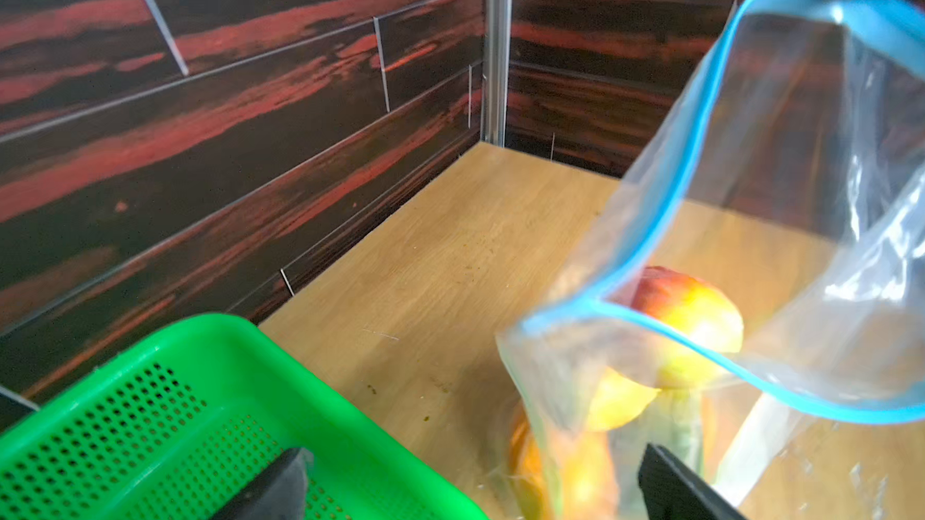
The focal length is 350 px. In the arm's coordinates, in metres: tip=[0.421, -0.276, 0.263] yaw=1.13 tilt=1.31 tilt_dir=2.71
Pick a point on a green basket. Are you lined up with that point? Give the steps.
Green basket: pixel (87, 491)
Where the gripper would land if lowered vertically: below the picture
Gap right in the picture ≈ -0.318 m
Gap up in the picture ≈ 0.062 m
Picture right, in the arm's axes = (cos(yaw), sin(yaw)) = (cos(1.13), sin(1.13)) = (0.427, 0.904)
Picture up, in the arm's axes = (-sin(yaw), cos(yaw)) = (-0.904, 0.427)
Move = gap right × picture right + gap up × picture up = -0.318 × (0.427, 0.904) + 0.062 × (-0.904, 0.427) = (-0.192, -0.261) m
Target = tip + move = (0.421, -0.276) + (-0.192, -0.261) = (0.229, -0.537) m
Distance to move = √((-0.192)² + (-0.261)²) = 0.324 m
Lined up (within 0.02 m)? 0.324 ≥ 0.02, so no
